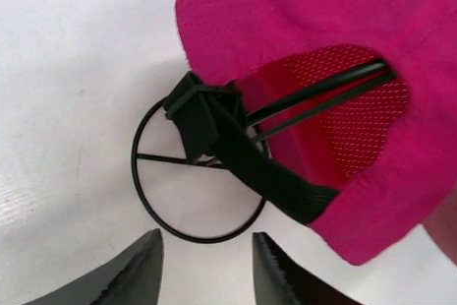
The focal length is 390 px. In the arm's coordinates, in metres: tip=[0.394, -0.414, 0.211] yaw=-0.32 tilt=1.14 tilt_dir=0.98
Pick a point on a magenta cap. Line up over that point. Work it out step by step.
Magenta cap: pixel (347, 7)
Where the gripper would land: (100, 249)
Error right in the image ≈ 0.032 m
Error up in the image ≈ 0.083 m
Image right, in the arm's axes = (cos(yaw), sin(yaw)) = (cos(-0.32), sin(-0.32)) = (0.949, -0.315)
Image up, in the arm's axes = (-sin(yaw), cos(yaw)) = (0.315, 0.949)
Move = error right · image right + error up · image up = 0.032 · (0.949, -0.315) + 0.083 · (0.315, 0.949) = (0.057, 0.069) m
Target = tip + move = (0.394, -0.414) + (0.057, 0.069) = (0.451, -0.345) m
Length of the move = √(0.057² + 0.069²) = 0.089 m
Lined up already (within 0.02 m)? 0.089 ≥ 0.02, so no
